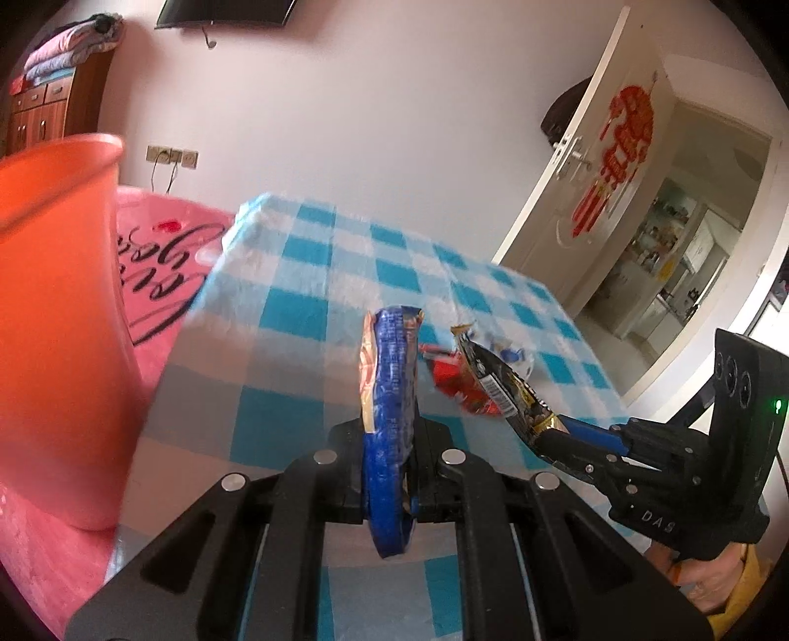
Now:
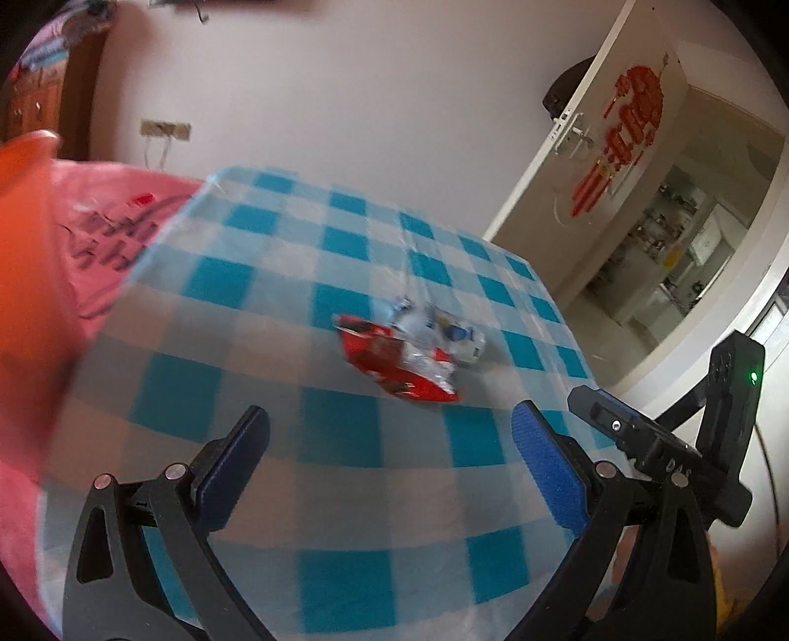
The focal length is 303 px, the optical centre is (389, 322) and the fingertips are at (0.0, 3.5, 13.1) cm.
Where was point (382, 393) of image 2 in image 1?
[464, 413]
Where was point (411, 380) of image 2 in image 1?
[488, 399]
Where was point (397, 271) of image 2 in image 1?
[448, 301]
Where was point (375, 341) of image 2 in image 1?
[461, 367]
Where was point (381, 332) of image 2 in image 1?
[459, 359]
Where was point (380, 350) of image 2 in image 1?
[464, 375]
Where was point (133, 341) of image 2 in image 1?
[215, 373]
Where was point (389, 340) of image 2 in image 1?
[469, 366]
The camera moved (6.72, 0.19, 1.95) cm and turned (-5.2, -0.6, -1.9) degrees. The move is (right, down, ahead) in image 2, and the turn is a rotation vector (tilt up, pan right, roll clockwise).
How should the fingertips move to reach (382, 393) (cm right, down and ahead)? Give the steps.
Same point in image 1: (464, 413)
Lens distortion: small
With the camera's turn undone = (464, 413) rotated by (5.2, 0.6, 1.9) degrees = (463, 386)
Parallax in x = 463 - 382 = 81 px
Pixels from centre = 463 - 389 = 74 px
Depth = (focal length * move right - pixels from centre * move ahead) / parallax = (303 * 6.72 - 74 * 1.95) / 81 = (2036.16 - 144.3) / 81 = 1891.86 / 81 = 23.4 cm
Right of the camera = (x - centre x) * depth / focal length = (382 - 389) * 23.4 / 303 = -0.5 cm
Down from the camera = (y - centre y) * depth / focal length = (393 - 322) * 23.4 / 303 = 5.5 cm
From the fingertips = (right, down, depth) - fingertips = (-0.5, 5.5, 23.4) - (0.0, 3.5, 13.1) = (-0.5, 2.0, 10.3) cm
Between the fingers? no
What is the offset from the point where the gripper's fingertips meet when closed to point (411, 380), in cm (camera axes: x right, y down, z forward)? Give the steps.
Same point in image 1: (488, 399)
Lens distortion: too large to triangulate
Depth ≈ 21.9 cm
Right of the camera = (x - centre x) * depth / focal length = (411 - 389) * 21.9 / 303 = 1.6 cm
Down from the camera = (y - centre y) * depth / focal length = (380 - 322) * 21.9 / 303 = 4.2 cm
From the fingertips = (right, down, depth) - fingertips = (1.6, 4.2, 21.9) - (0.0, 3.5, 13.1) = (1.6, 0.7, 8.8) cm
Between the fingers? no
